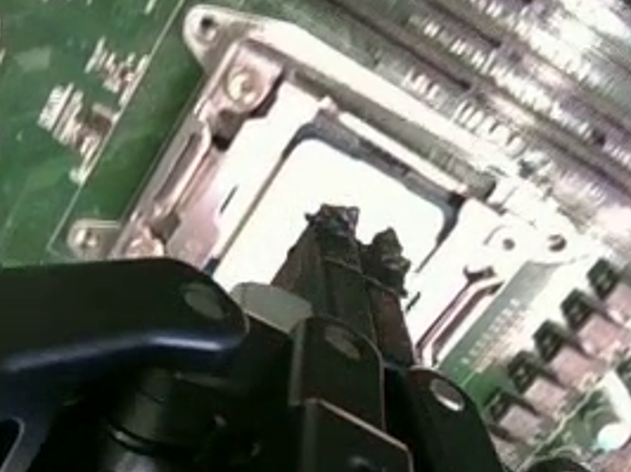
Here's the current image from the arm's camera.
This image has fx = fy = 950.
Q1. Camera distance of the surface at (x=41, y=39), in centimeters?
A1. Depth: 19.8cm.

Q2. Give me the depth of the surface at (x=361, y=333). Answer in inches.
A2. Roughly 5.2in from the viewpoint.

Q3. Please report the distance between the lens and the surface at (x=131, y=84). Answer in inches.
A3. 8.0in from the camera.

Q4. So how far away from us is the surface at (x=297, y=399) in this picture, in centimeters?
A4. The surface at (x=297, y=399) sits about 10.1cm away.

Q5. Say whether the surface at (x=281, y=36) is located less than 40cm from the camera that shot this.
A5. yes

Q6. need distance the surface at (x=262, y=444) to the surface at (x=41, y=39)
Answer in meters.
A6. 0.128m or so.

